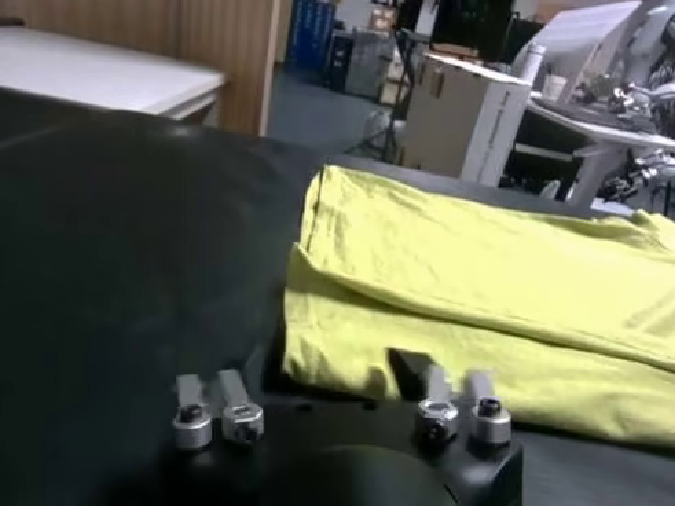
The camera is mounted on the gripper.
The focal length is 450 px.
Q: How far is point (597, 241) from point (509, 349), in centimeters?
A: A string stretched from point (597, 241) to point (509, 349) would measure 29.1 centimeters.
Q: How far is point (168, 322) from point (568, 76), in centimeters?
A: A string stretched from point (168, 322) to point (568, 76) would measure 255.8 centimeters.
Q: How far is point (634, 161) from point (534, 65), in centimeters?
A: A string stretched from point (634, 161) to point (534, 65) would measure 71.2 centimeters.
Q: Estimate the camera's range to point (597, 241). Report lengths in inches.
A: Point (597, 241) has a depth from the camera of 19.8 inches.
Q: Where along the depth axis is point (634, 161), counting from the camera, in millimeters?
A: Seen from the camera, point (634, 161) lies at a depth of 2078 millimeters.
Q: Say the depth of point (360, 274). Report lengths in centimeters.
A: From the viewpoint of this photo, point (360, 274) is 33.1 centimeters away.
